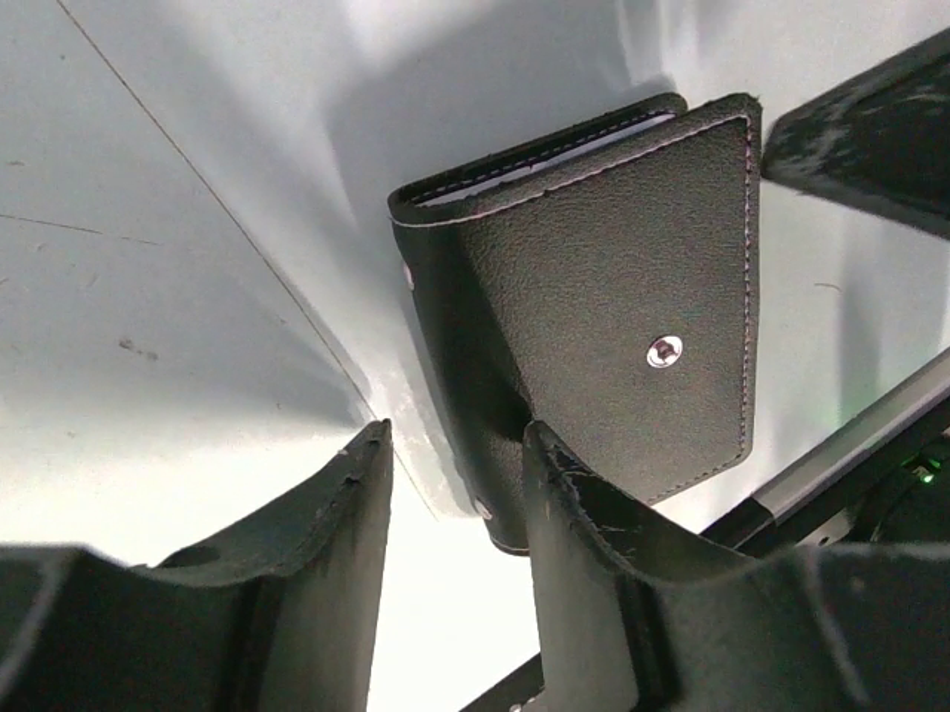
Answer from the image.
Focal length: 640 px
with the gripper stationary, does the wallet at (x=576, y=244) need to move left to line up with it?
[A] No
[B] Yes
[B] Yes
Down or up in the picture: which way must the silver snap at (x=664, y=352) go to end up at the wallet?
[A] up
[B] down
[A] up
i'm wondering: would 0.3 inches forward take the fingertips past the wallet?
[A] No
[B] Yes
[A] No
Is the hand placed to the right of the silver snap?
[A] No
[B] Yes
[A] No
